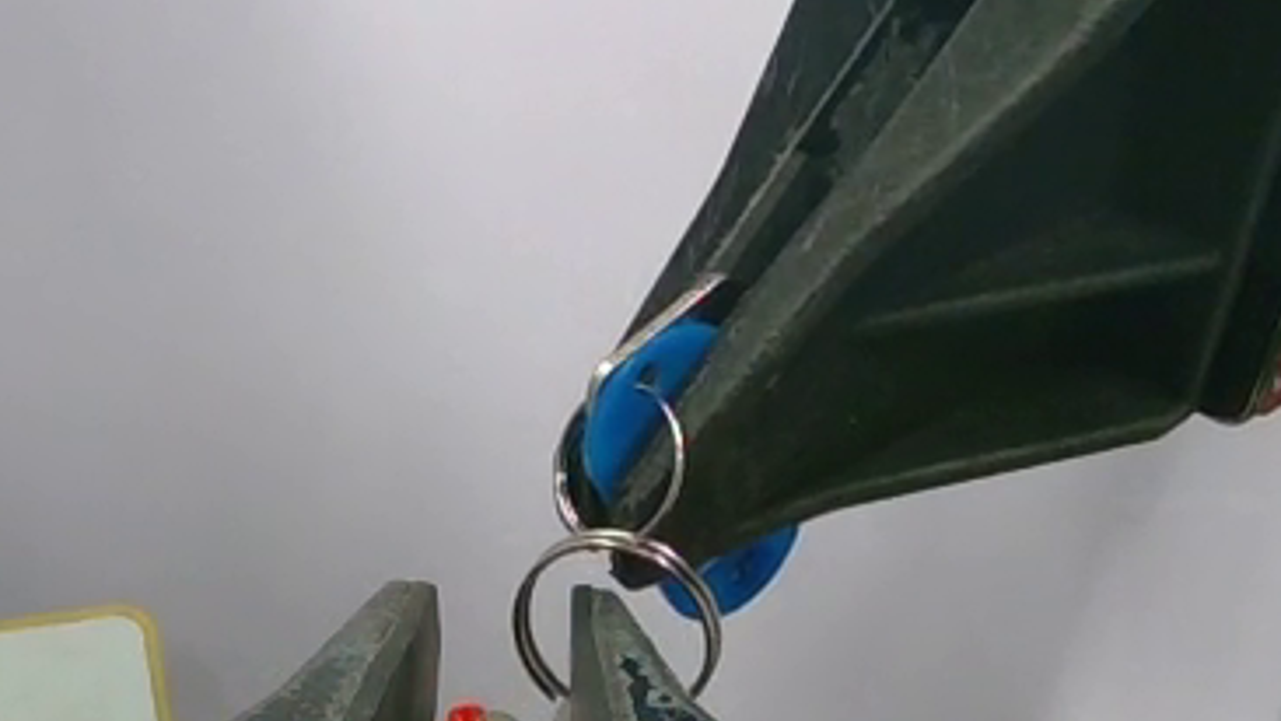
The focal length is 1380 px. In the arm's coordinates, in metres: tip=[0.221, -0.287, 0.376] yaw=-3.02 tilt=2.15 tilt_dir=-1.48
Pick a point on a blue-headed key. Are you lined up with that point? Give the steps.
Blue-headed key: pixel (656, 383)
Spot straight below the gripper: (563, 627)
Error right in the image ≈ 0.012 m
Error up in the image ≈ 0.005 m
Image right, in the arm's axes = (cos(yaw), sin(yaw)) = (cos(-3.02), sin(-3.02)) = (-0.993, -0.121)
Image up, in the arm's axes = (-sin(yaw), cos(yaw)) = (0.121, -0.993)
Move = error right × image right + error up × image up = 0.012 × (-0.993, -0.121) + 0.005 × (0.121, -0.993) = (-0.011, -0.006) m
Goal = tip + move = (0.221, -0.287) + (-0.011, -0.006) = (0.210, -0.293) m
Distance to move = √((-0.011)² + (-0.006)²) = 0.013 m
Lined up (within 0.02 m)? 0.013 < 0.02, so yes
